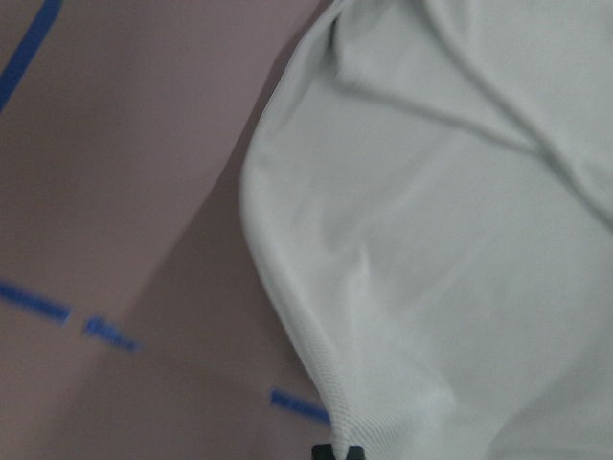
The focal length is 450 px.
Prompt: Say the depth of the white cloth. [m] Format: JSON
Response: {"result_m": 0.331}

